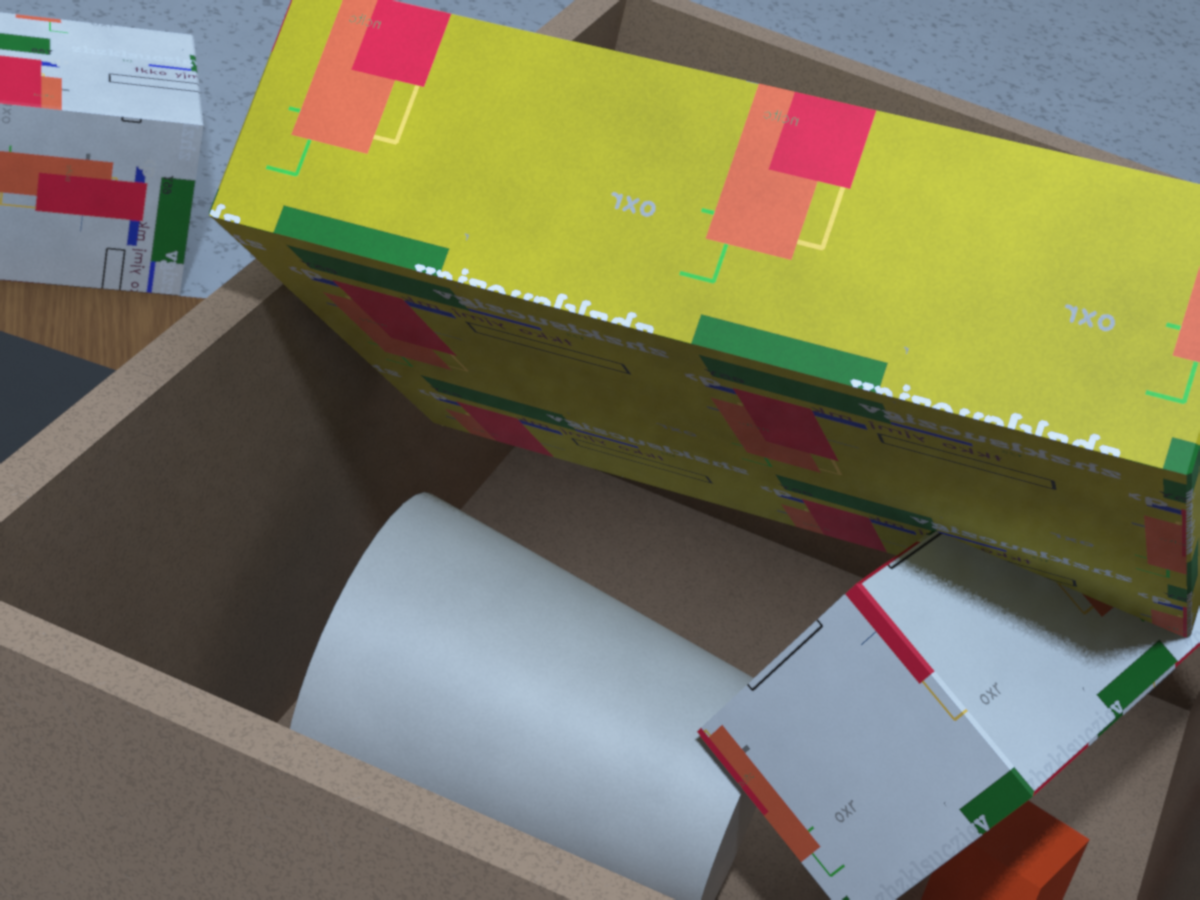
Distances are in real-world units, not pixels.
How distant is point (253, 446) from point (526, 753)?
0.102 m

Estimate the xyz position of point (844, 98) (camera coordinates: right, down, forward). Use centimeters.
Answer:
(7.4, -10.6, 71.5)

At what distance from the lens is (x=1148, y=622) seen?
1.876 feet

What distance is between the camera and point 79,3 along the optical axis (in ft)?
3.378

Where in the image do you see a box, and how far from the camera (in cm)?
(930,711), 52.9 cm

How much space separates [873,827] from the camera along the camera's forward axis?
553mm

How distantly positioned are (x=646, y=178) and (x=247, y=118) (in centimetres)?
8.8

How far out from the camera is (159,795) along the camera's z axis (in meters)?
0.421

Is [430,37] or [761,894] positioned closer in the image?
[430,37]

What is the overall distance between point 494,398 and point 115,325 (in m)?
0.287

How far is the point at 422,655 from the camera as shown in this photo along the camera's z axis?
58.9 cm

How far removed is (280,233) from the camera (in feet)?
1.594

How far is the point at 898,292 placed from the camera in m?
0.452

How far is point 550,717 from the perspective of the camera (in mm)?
586

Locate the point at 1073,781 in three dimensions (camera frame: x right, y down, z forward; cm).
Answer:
(14.5, 10.1, 72.5)

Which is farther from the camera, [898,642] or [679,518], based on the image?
[679,518]
